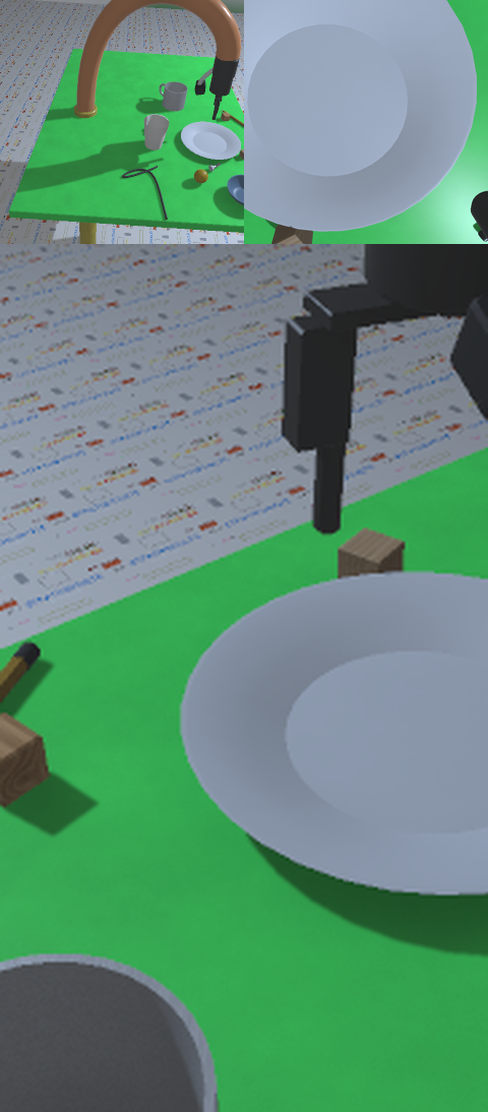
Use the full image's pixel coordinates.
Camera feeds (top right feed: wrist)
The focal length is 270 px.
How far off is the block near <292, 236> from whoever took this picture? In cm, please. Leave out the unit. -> 22.2
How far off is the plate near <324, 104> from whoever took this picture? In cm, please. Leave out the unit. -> 20.4
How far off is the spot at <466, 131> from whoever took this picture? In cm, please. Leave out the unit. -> 20.7
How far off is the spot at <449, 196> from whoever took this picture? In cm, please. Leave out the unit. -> 25.2
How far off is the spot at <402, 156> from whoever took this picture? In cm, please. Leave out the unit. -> 22.2
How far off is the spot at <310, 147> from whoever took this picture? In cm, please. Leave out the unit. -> 21.6
